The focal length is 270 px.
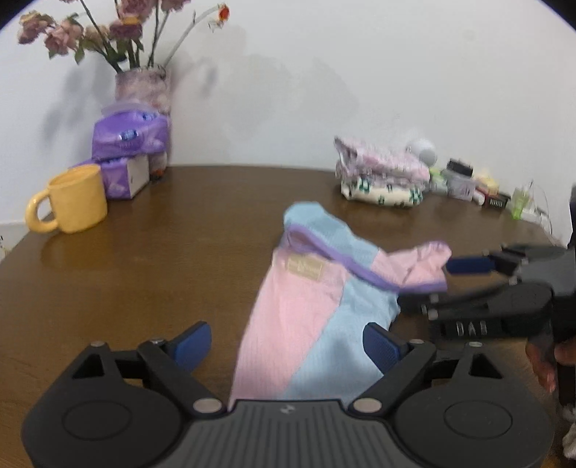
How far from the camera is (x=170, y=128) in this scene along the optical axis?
588mm

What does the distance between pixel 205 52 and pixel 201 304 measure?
0.576 m

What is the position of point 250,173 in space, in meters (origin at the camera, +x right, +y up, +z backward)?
(-0.076, 0.124, -0.543)

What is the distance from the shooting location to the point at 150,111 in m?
0.396

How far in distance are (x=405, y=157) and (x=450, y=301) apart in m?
0.392

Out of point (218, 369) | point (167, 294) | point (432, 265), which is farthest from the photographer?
point (432, 265)

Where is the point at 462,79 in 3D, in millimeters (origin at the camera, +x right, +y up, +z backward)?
(504, 468, -581)

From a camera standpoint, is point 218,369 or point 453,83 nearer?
point 218,369

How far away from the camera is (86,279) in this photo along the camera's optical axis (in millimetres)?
233

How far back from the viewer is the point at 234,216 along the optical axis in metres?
0.377

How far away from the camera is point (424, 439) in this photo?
40mm

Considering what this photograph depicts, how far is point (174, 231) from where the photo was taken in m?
0.329

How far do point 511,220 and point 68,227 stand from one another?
3.201 feet

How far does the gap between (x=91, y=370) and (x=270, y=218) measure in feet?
1.064

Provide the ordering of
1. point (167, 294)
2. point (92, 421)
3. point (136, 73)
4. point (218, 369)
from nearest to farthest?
point (92, 421) → point (218, 369) → point (167, 294) → point (136, 73)

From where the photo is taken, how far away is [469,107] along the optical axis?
62.9 cm

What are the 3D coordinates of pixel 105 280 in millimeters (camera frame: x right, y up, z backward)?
(-192, -44, -237)

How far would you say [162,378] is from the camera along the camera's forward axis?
65 millimetres

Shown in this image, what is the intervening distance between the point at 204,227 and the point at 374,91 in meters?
0.550

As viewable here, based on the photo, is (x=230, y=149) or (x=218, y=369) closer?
(x=218, y=369)

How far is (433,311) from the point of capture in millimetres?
170

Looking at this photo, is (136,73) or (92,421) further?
(136,73)

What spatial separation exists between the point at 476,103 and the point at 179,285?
0.905m
